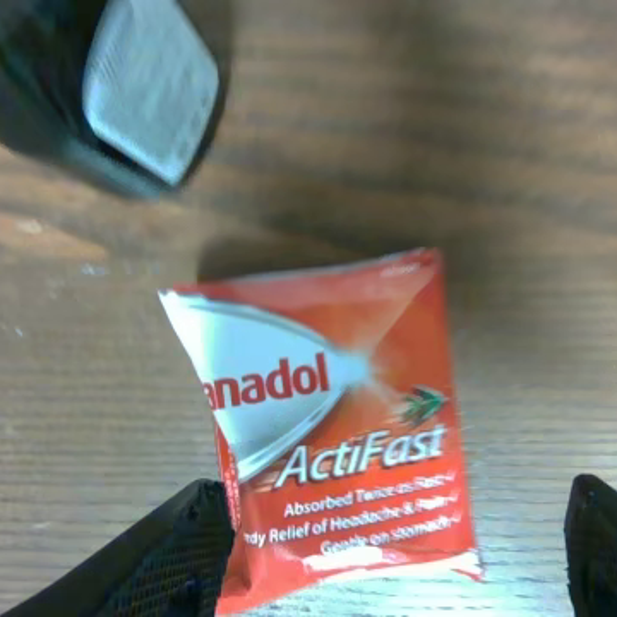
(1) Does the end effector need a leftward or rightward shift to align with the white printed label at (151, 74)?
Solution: The answer is left.
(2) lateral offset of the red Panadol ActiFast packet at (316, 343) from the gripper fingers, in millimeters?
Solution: About 15 millimeters left.
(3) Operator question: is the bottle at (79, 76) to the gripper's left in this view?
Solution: yes
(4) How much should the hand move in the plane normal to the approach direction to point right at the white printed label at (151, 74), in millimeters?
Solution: Go 50 millimeters left and 65 millimeters up.
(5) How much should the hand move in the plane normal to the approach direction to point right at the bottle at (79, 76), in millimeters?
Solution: Move 55 millimeters left and 66 millimeters up.
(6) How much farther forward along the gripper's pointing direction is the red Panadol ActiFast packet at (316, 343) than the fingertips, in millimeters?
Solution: Around 42 millimeters forward.
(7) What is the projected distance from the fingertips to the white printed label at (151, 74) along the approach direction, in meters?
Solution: It's 0.061 meters.
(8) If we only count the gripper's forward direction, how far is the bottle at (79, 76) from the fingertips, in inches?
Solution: Looks like 1.6 inches.
